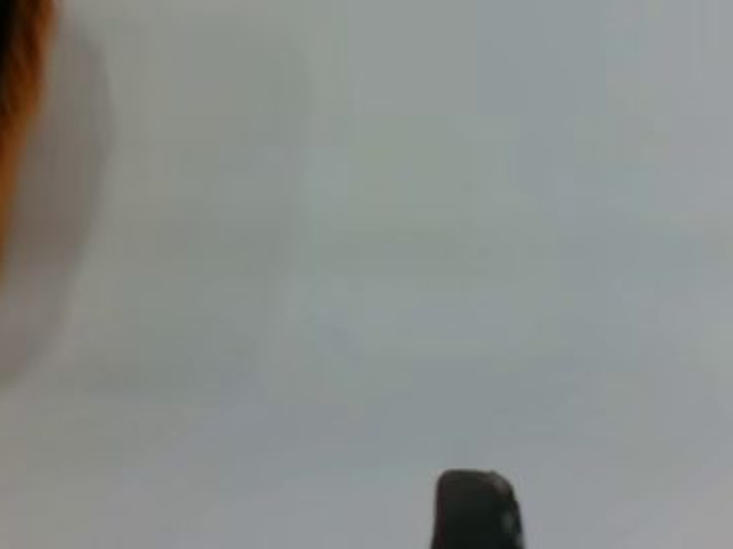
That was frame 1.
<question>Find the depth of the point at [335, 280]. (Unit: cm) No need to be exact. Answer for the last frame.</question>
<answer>54</answer>
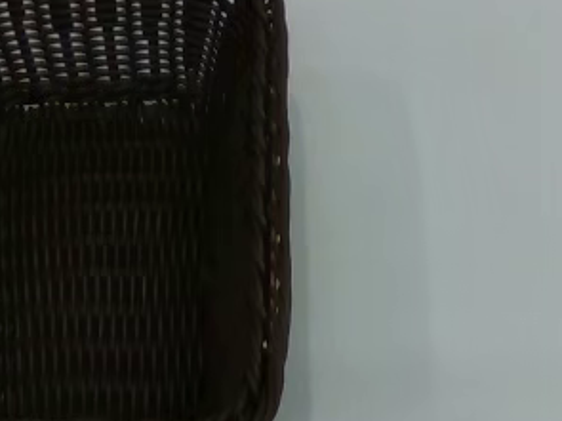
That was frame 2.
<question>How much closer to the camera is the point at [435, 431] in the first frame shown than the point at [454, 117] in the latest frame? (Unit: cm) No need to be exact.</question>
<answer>14</answer>
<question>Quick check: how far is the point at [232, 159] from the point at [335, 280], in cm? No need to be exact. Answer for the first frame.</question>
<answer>8</answer>
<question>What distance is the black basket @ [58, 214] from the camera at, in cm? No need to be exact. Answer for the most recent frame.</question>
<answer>60</answer>
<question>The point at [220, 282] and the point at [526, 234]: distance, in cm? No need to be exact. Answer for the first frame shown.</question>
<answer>14</answer>
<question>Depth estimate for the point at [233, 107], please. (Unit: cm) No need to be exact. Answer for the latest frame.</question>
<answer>59</answer>
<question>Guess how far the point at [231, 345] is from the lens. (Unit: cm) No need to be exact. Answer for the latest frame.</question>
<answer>50</answer>
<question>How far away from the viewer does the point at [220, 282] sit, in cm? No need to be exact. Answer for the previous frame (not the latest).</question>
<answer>54</answer>
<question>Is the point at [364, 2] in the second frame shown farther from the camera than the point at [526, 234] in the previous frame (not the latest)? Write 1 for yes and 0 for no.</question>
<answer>1</answer>
